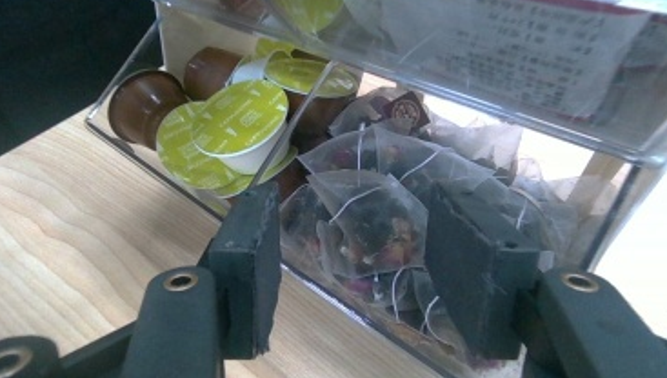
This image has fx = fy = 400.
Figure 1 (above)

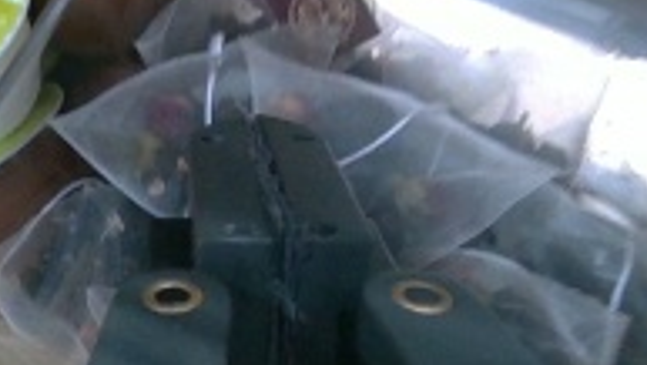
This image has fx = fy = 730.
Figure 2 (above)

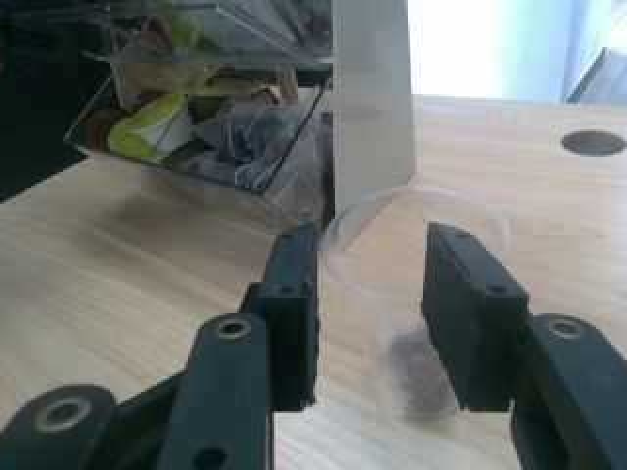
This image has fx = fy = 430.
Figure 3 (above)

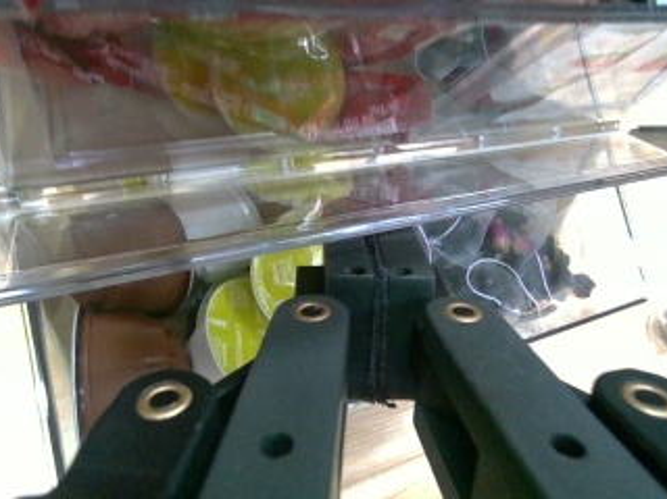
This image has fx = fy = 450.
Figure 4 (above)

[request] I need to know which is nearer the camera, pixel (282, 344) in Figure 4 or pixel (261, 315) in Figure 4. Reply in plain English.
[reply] Looks like pixel (282, 344) in Figure 4.
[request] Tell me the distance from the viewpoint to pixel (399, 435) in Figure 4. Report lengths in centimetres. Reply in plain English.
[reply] Pixel (399, 435) in Figure 4 sits about 23.5 cm away.
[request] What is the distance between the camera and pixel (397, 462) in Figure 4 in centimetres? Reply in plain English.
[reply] I'd say 22.7 cm.
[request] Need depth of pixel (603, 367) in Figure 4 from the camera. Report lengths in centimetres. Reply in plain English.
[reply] I'd say 28.7 cm.
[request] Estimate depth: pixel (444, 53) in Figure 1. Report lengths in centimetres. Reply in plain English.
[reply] About 12.9 cm from the camera.
